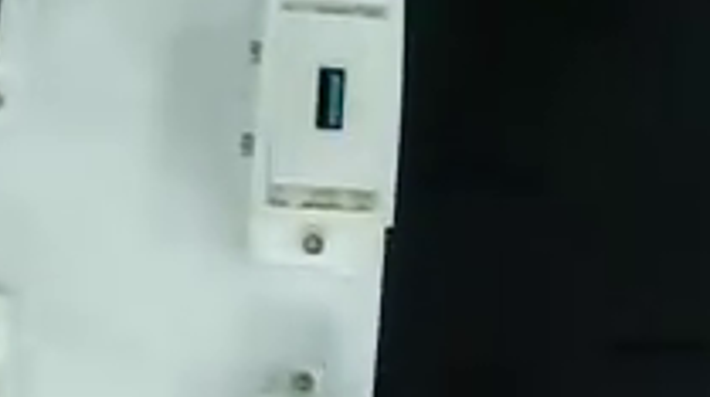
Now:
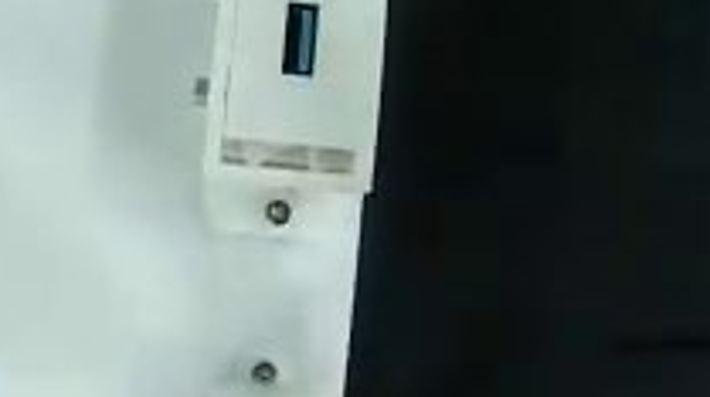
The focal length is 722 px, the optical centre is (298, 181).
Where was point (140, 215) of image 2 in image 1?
[195, 250]
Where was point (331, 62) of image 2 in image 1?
[356, 117]
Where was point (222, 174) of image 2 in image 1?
[266, 214]
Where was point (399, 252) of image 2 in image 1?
[417, 276]
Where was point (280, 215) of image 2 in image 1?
[314, 247]
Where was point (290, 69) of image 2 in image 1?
[322, 124]
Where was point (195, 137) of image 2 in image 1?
[242, 183]
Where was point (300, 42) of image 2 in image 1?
[330, 101]
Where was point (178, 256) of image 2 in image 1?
[228, 284]
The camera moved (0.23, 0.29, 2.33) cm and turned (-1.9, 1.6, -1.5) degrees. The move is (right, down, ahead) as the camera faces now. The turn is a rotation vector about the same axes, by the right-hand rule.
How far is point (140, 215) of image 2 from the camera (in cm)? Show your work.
Same point in image 1: (195, 250)
Lens distortion: small
With the camera's turn undone = (195, 250) rotated by (1.9, -1.6, 1.5) degrees = (173, 223)
Shift in x = 173 - 140 = 33 px
Pixels from centre = 173 - 298 = -125 px
Depth = (focal length · move right - pixels from centre · move ahead) / shift = (722 · 0.23 - (-125) · 2.33) / 33 = (166.06 - (-291.25)) / 33 = 457.31 / 33 = 13.9 cm
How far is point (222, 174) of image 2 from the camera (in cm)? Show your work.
Same point in image 1: (266, 214)
Lens distortion: small
With the camera's turn undone = (266, 214) rotated by (1.9, -1.6, 1.5) degrees = (245, 189)
Shift in x = 245 - 222 = 23 px
Pixels from centre = 245 - 298 = -53 px
Depth = (focal length · move right - pixels from centre · move ahead) / shift = (722 · 0.23 - (-53) · 2.33) / 23 = (166.06 - (-123.49)) / 23 = 289.55 / 23 = 12.6 cm
